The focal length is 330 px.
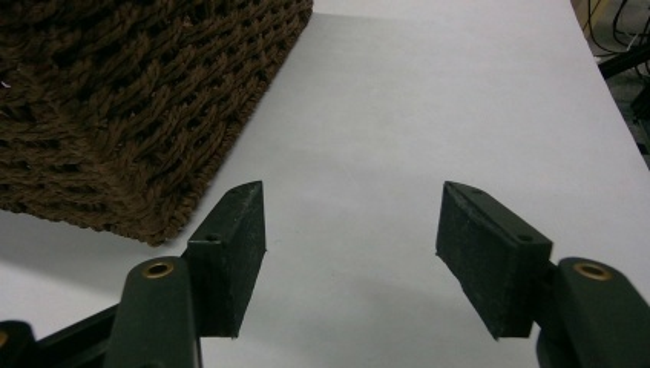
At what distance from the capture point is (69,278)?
145mm

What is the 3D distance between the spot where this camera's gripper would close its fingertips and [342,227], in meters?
0.043

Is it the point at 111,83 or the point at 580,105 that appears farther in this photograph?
the point at 580,105

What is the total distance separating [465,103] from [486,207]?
5.81 inches

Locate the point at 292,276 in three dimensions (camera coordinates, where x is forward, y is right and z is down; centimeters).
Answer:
(13.9, -1.4, 3.9)

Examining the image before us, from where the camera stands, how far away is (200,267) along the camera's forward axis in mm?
69

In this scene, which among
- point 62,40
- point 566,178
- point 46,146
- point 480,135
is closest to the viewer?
point 62,40

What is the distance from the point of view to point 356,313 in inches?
5.04

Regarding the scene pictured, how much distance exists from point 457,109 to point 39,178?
0.702ft

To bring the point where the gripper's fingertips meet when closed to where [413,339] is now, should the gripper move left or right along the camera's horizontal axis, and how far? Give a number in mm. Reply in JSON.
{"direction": "right", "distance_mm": 23}

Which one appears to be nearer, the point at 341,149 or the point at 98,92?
the point at 98,92

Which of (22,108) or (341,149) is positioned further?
(341,149)

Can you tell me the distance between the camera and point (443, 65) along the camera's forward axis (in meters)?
0.237

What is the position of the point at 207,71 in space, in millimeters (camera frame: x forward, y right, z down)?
(157, -55, -53)

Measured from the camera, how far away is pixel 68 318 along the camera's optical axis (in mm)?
133

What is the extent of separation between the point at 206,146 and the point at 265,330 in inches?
3.55

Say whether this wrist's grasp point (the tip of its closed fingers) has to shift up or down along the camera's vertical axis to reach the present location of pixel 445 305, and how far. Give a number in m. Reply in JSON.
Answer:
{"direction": "down", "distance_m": 0.040}

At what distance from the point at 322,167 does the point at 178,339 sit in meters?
0.134

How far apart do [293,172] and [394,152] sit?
0.056 metres

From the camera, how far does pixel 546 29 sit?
262 millimetres

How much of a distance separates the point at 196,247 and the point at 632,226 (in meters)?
0.179

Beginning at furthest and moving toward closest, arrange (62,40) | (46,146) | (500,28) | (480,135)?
1. (500,28)
2. (480,135)
3. (46,146)
4. (62,40)

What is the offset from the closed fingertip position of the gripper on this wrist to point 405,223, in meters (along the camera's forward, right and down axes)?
(0.041, 0.028, 0.012)

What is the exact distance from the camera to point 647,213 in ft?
0.487

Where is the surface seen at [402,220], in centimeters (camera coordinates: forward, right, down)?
(15.4, 3.6, 1.7)

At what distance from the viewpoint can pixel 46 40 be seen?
8.5 centimetres

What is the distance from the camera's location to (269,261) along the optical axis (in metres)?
0.145
